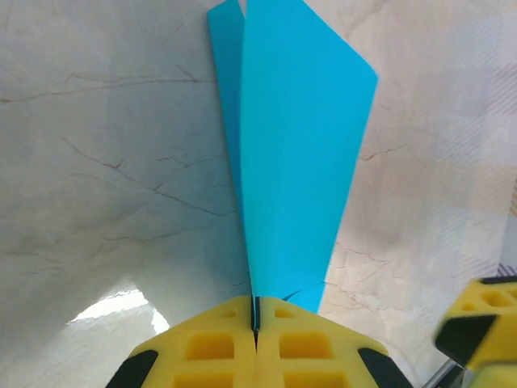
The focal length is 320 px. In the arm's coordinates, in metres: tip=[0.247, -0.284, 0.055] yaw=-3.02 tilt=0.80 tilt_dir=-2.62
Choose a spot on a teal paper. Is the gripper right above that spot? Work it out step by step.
Teal paper: pixel (308, 86)
Where the gripper would land: (188, 276)
Offset right in the picture ~ 0.050 m
Offset up in the picture ~ 0.072 m
Picture right, in the arm's axes = (cos(yaw), sin(yaw)) = (cos(-3.02), sin(-3.02)) = (-0.993, -0.121)
Picture up, in the arm's axes = (-sin(yaw), cos(yaw)) = (0.121, -0.993)
Move = offset right * picture right + offset up * picture up = 0.050 * (-0.993, -0.121) + 0.072 * (0.121, -0.993) = (-0.041, -0.078) m
Target = tip + move = (0.247, -0.284) + (-0.041, -0.078) = (0.206, -0.362) m
Distance to move = sqrt((-0.041)**2 + (-0.078)**2) = 0.088 m
Lined up (within 0.02 m)? 0.088 >= 0.02, so no
